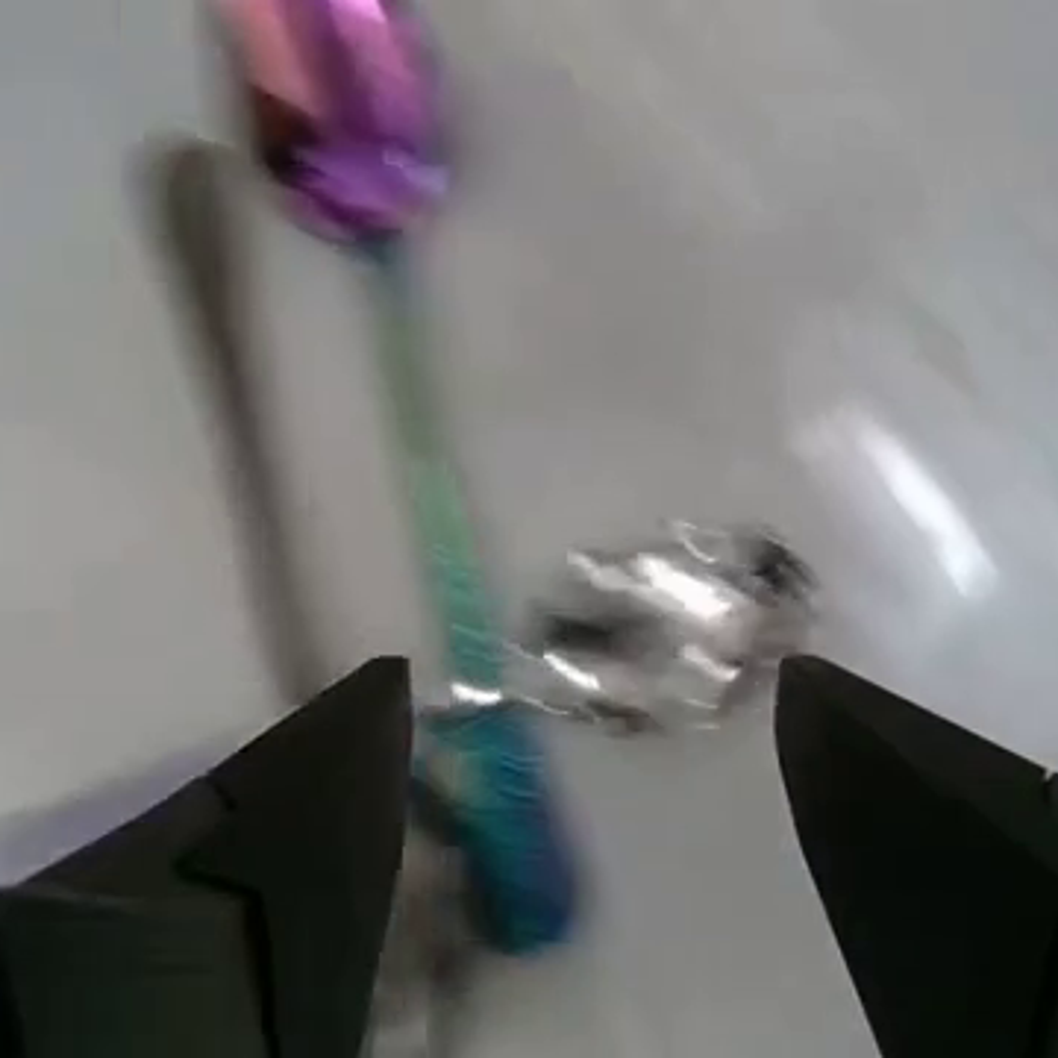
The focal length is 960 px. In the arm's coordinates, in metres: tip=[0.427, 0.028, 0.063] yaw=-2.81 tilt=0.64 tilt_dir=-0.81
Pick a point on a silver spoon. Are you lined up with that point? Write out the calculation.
Silver spoon: at (674, 636)
Where the gripper would land, going straight down: (678, 714)
Error right in the picture ≈ 0.000 m
Error up in the picture ≈ 0.014 m
Picture right, in the arm's axes = (cos(yaw), sin(yaw)) = (cos(-2.81), sin(-2.81)) = (-0.946, -0.326)
Picture up, in the arm's axes = (-sin(yaw), cos(yaw)) = (0.326, -0.946)
Move = error right · picture right + error up · picture up = 0.000 · (-0.946, -0.326) + 0.014 · (0.326, -0.946) = (0.005, -0.013) m
Goal = tip + move = (0.427, 0.028) + (0.005, -0.013) = (0.432, 0.015) m
Distance to move = √(0.005² + (-0.013)²) = 0.014 m
Lined up (within 0.02 m)? 0.014 < 0.02, so yes
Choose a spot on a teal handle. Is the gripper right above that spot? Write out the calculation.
Teal handle: at (501, 789)
Where the gripper would land, going straight down: (678, 714)
Error right in the picture ≈ -0.032 m
Error up in the picture ≈ -0.013 m
Picture right, in the arm's axes = (cos(yaw), sin(yaw)) = (cos(-2.81), sin(-2.81)) = (-0.946, -0.326)
Picture up, in the arm's axes = (-sin(yaw), cos(yaw)) = (0.326, -0.946)
Move = error right · picture right + error up · picture up = -0.032 · (-0.946, -0.326) + (-0.013) · (0.326, -0.946) = (0.026, 0.023) m
Goal = tip + move = (0.427, 0.028) + (0.026, 0.023) = (0.453, 0.051) m
Distance to move = √(0.026² + 0.023²) = 0.035 m
Lined up (within 0.02 m)? 0.035 ≥ 0.02, so no
